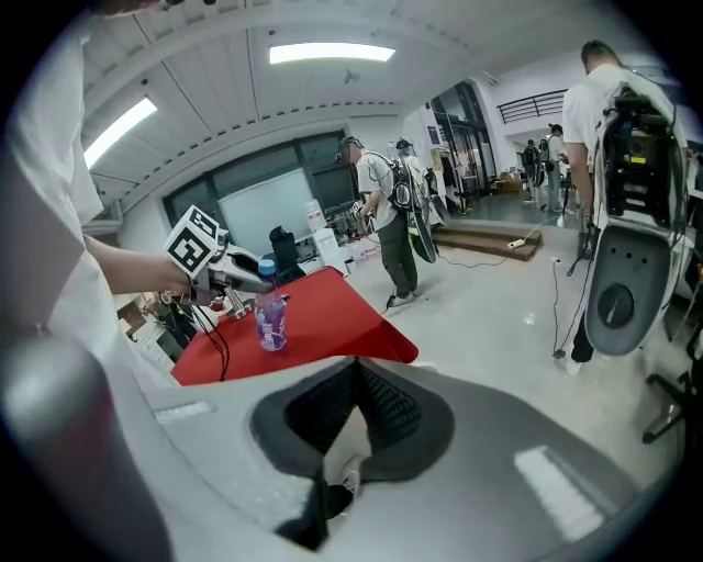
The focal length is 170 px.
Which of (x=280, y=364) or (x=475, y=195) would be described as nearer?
(x=280, y=364)

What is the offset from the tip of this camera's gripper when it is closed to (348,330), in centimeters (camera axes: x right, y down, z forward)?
(-1.0, 7.5, 26.9)

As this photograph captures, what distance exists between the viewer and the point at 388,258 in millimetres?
1482

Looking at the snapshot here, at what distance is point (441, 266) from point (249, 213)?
124.45 inches

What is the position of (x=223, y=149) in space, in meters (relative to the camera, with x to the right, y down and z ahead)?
(-1.993, -1.905, 1.741)

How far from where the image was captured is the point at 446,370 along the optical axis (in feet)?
2.922

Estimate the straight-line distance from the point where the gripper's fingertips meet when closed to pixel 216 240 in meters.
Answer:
0.259

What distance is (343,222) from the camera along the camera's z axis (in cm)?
315.1

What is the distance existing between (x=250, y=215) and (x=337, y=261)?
5.782ft

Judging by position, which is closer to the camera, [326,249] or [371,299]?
[371,299]

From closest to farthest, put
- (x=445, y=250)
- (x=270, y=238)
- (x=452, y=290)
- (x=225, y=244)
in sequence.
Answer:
(x=225, y=244) < (x=452, y=290) < (x=270, y=238) < (x=445, y=250)

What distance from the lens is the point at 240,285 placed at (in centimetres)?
25.7

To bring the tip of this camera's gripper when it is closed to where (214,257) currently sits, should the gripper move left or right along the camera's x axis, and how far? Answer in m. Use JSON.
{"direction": "left", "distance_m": 0.219}

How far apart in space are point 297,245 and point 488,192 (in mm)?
6041

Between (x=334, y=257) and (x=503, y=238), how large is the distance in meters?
2.508

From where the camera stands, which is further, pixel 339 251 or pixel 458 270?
pixel 339 251

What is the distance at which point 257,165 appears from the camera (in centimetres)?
235.4

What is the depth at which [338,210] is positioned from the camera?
10.019 ft

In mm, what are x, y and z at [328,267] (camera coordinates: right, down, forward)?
(-141, -47, 864)

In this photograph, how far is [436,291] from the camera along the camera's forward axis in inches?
64.60

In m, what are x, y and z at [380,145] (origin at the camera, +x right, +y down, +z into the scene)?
(0.460, -2.450, 2.633)

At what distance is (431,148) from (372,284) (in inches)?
128.90

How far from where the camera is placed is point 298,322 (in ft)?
1.564

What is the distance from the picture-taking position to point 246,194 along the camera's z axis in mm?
2425

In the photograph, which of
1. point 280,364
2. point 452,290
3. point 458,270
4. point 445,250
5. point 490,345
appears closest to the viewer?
point 280,364

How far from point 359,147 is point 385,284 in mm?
1533

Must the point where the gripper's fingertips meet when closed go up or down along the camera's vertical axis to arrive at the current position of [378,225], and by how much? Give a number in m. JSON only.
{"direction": "up", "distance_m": 0.479}
